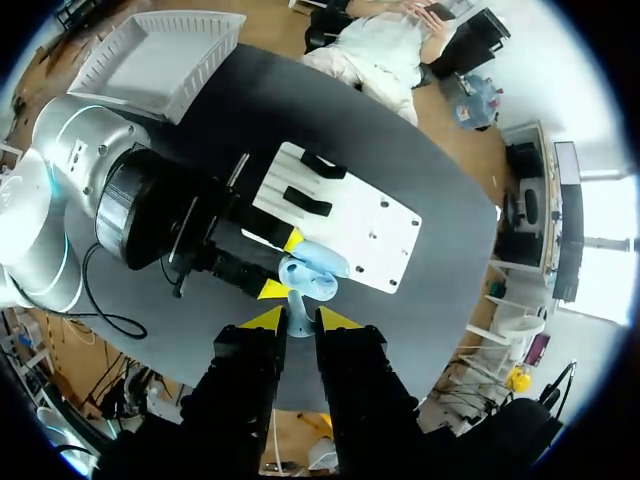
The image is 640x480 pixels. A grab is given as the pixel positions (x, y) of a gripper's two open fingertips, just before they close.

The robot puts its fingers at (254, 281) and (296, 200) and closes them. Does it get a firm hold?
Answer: Yes

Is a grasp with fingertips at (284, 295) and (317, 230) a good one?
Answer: Yes

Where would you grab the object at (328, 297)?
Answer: [[256, 285], [305, 211]]

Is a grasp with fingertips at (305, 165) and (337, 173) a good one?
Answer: No

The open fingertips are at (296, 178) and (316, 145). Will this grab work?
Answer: Yes

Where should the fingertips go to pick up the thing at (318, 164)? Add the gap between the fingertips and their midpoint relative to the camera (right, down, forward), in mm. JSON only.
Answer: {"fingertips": [[314, 179], [324, 157]], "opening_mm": 41, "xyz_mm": [17, -100, 316]}

